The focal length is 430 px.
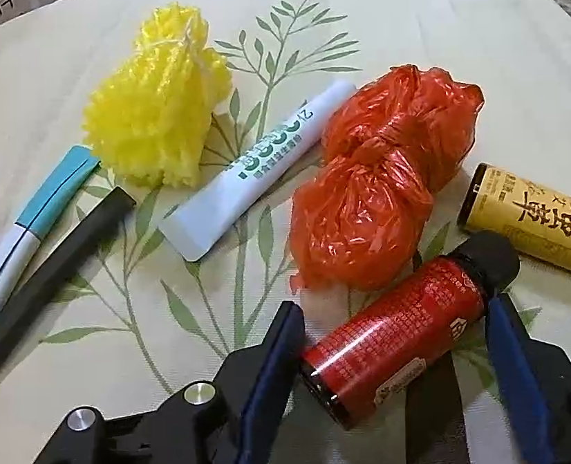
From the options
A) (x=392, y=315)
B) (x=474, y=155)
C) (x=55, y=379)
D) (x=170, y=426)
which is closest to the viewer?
(x=170, y=426)

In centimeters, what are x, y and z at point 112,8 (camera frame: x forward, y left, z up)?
(29.5, 15.4, 17.4)

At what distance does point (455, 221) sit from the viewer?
142 millimetres

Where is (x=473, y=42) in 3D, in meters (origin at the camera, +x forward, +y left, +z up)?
(0.204, -0.102, 0.108)

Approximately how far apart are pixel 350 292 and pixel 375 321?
28mm

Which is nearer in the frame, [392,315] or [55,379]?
[392,315]

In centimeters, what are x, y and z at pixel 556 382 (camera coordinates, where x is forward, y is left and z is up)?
(7.1, -5.4, -3.3)

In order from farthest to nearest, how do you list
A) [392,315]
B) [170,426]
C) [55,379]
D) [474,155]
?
[474,155]
[55,379]
[392,315]
[170,426]

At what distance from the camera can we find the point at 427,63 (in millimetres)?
196

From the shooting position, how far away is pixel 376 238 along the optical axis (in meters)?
0.107

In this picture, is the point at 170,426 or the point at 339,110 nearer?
the point at 170,426

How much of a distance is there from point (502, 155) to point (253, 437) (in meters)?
0.143

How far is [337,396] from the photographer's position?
0.324 ft

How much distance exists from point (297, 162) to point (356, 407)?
3.91 inches

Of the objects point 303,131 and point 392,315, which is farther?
point 303,131

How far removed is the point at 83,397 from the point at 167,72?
4.47 inches

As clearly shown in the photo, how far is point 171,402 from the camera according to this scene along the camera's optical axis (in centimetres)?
8.3

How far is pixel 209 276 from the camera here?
14.5cm

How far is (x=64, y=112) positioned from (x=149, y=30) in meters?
0.092

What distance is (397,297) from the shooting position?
0.110 meters

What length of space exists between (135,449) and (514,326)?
3.65 inches

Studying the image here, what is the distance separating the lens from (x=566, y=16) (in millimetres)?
217

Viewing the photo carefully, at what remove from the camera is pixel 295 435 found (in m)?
0.112
